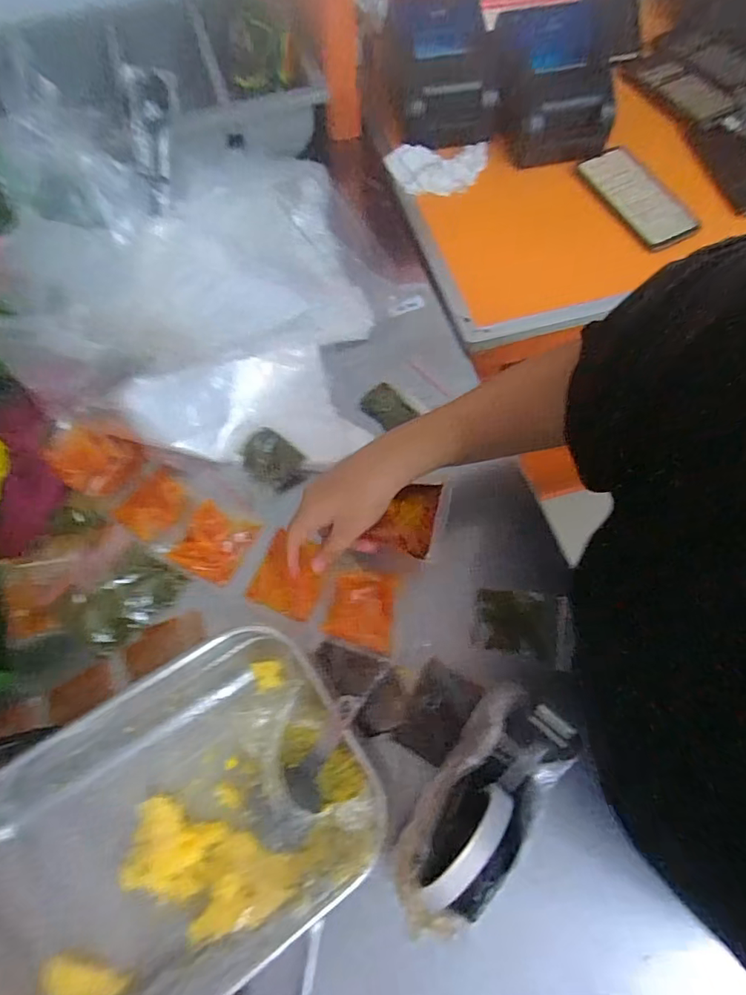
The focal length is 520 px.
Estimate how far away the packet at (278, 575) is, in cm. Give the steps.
Opposite edges: (310, 545), (276, 612)
Real size: about 7.5 cm
Size in pixels = sqrt((310 - 276)^2 + (612 - 545)^2) = 75 px
Distance = focal length * real size / size in pixels = 520 * 7.5 / 75 = 52.0 cm
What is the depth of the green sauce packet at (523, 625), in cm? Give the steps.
Opposite edges: (474, 629), (572, 629)
Real size: about 9.5 cm
Size in pixels = 572 - 474 = 98 px
Distance = focal length * real size / size in pixels = 520 * 9.5 / 98 = 50.4 cm
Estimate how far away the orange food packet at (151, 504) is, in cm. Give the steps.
Opposite edges: (179, 480), (132, 532)
Real size: about 7.3 cm
Size in pixels = sqrt((179 - 132)^2 + (532 - 480)^2) = 70 px
Distance = focal length * real size / size in pixels = 520 * 7.3 / 70 = 54.2 cm
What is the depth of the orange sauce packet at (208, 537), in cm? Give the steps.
Opposite edges: (226, 512), (189, 575)
Real size: about 7.4 cm
Size in pixels = sqrt((226 - 189)^2 + (575 - 512)^2) = 73 px
Distance = focal length * real size / size in pixels = 520 * 7.4 / 73 = 52.7 cm
